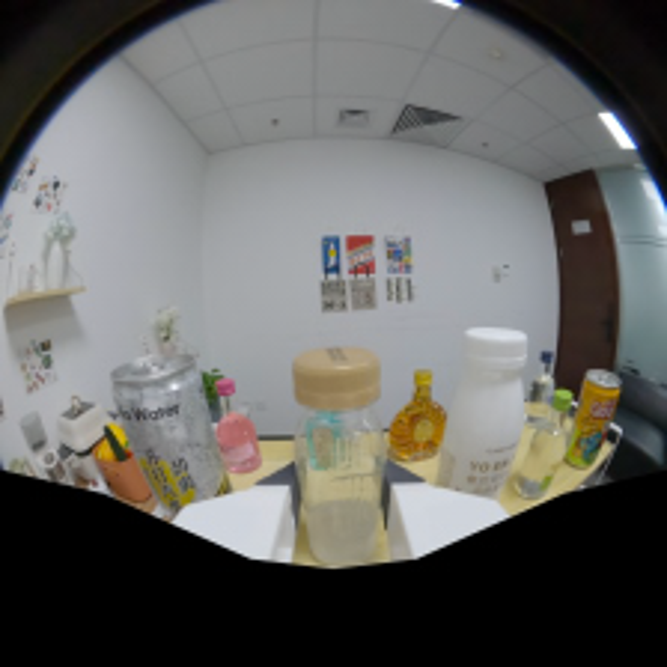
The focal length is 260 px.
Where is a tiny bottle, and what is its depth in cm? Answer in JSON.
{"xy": [236, 436], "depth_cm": 22.4}
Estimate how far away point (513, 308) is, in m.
2.04
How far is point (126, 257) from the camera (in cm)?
89.5
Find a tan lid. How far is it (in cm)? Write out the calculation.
Location: (329, 379)
Edge pixels: (296, 379), (379, 379)
Size in the image = 379 - 296 = 83 px
Physical size: about 3.0 cm
Distance from the camera = focal length * physical size / size in the image = 260 * 3.0 / 83 = 9.4 cm
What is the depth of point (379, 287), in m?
1.93
